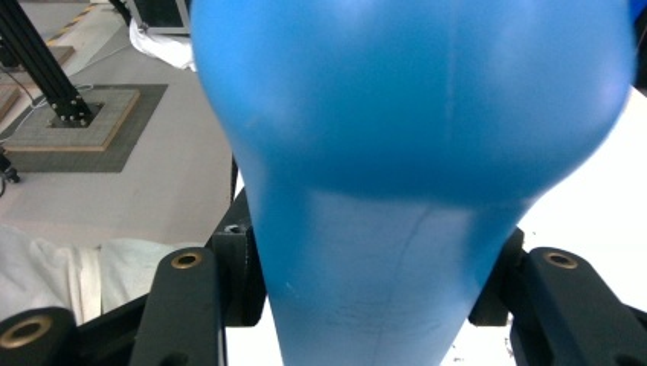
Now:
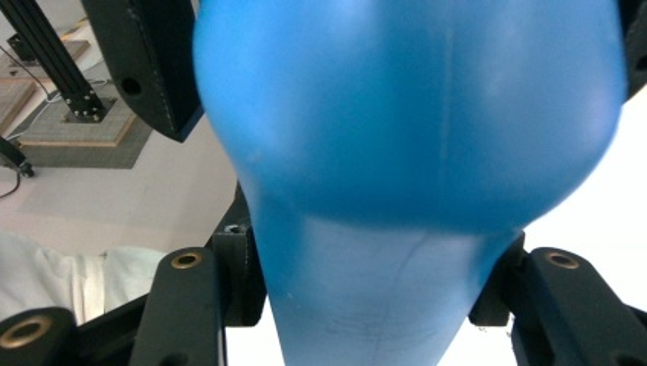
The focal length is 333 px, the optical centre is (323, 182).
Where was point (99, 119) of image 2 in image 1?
[87, 124]
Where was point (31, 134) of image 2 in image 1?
[16, 140]
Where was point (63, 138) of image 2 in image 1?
[49, 143]
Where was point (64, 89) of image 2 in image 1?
[50, 93]
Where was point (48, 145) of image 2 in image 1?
[33, 151]
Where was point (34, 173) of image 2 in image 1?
[19, 178]
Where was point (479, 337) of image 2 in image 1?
hidden
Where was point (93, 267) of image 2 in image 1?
[89, 258]
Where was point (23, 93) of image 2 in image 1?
[7, 99]
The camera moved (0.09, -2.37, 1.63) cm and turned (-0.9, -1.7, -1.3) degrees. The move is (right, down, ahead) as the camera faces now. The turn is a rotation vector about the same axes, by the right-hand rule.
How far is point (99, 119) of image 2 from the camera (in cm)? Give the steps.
In image 1: (87, 124)
Lens distortion: small
Corrected for the turn = (87, 124) rotated by (0.9, 1.7, 1.3) degrees = (102, 115)
Parallax in y = 115 - 119 = -4 px, too small to triangulate
Depth by eye ≈ 140.4 cm
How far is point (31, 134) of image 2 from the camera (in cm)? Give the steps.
In image 1: (16, 140)
Lens distortion: small
Corrected for the turn = (16, 140) rotated by (0.9, 1.7, 1.3) degrees = (34, 129)
Parallax in y = 129 - 134 = -5 px, too small to triangulate
Depth by eye ≈ 135.0 cm
